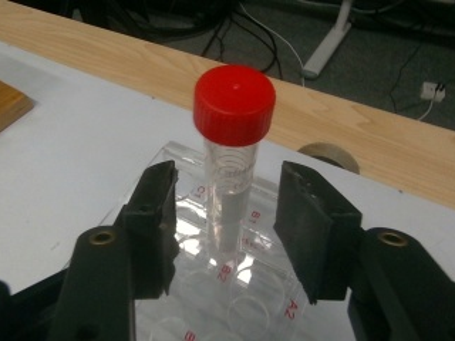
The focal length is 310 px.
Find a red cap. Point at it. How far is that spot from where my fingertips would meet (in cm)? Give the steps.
Where the fingertips would meet: pixel (221, 188), depth: about 11.2 cm
Red cap: pixel (233, 100), depth: about 7.5 cm
Ahead = object depth - fingertip depth = 7.5 - 11.2 = -3.7 cm
Right of the fingertips: about 0.0 cm
Down from the fingertips: about -2.3 cm
Distance = sqrt(ahead^2 + right^2 + down^2) = sqrt((-3.7)^2 + 0.0^2 + (-2.3)^2) = 4.4 cm
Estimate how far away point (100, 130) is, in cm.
25.2
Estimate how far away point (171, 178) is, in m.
0.092
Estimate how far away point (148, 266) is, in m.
0.074
